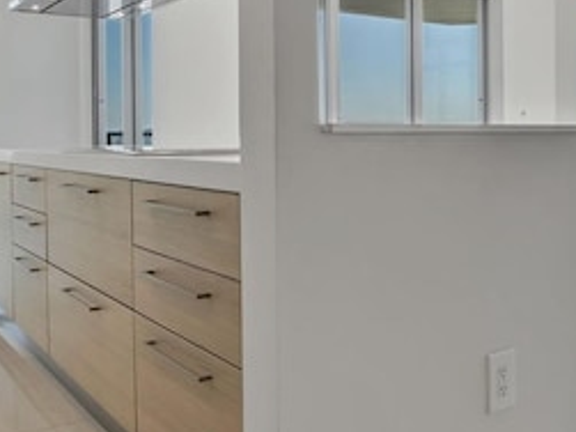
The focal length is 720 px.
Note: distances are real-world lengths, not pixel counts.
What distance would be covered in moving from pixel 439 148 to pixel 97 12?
2945 mm

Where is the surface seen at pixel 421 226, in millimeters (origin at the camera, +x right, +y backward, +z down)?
(271, -1490, 17)

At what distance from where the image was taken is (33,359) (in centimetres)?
307

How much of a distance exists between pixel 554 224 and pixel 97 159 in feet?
4.20

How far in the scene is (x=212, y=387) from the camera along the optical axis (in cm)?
160

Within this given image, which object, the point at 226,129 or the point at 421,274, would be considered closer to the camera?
the point at 421,274

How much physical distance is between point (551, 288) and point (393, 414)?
53 cm

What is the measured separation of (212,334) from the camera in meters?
1.58

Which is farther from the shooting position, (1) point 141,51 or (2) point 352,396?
(1) point 141,51

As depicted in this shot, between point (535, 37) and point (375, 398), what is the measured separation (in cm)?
795

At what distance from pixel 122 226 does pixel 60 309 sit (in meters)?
0.73

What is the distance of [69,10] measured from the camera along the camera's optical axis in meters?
3.88

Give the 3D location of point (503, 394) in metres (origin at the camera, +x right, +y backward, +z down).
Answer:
(0.48, -1.65, 0.39)

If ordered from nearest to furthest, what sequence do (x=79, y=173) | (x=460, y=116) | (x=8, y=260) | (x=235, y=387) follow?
1. (x=235, y=387)
2. (x=79, y=173)
3. (x=8, y=260)
4. (x=460, y=116)

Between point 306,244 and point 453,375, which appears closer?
point 306,244

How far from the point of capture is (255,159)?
1.33 m

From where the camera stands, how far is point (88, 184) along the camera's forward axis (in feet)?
7.31

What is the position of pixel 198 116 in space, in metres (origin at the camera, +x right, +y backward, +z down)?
(-0.89, -7.07, -1.00)

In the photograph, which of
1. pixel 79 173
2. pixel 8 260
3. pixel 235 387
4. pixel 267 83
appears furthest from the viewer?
pixel 8 260

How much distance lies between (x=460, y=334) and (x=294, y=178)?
55 cm

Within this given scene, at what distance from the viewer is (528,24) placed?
8414 millimetres

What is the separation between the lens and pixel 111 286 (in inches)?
82.4

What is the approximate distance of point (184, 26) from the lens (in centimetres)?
702
